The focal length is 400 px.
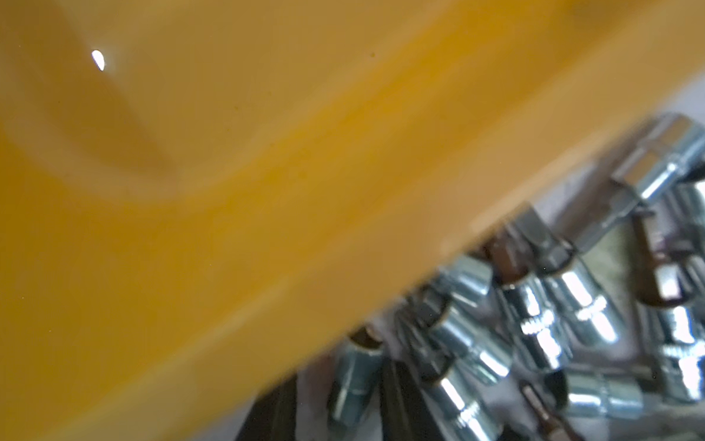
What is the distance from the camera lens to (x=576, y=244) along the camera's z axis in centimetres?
9.2

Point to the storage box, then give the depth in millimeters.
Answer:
(146, 125), 85 millimeters

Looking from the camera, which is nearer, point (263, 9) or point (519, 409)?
point (263, 9)

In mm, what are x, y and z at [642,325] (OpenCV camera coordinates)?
(67, 22, 99)

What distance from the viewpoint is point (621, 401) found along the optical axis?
0.316 feet

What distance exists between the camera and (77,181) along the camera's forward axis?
83mm

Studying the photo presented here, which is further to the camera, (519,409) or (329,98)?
(519,409)

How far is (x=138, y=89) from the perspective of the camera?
0.084 metres

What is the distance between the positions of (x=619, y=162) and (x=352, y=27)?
68mm

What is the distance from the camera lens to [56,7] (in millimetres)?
79

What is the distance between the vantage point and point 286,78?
8.4 centimetres

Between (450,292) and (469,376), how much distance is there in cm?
2.5

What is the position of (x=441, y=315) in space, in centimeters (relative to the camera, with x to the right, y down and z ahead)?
(1.9, 1.9, 9.2)

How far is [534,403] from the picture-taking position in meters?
0.100

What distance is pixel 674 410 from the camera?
10.7 centimetres

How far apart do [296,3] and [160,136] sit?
0.134ft
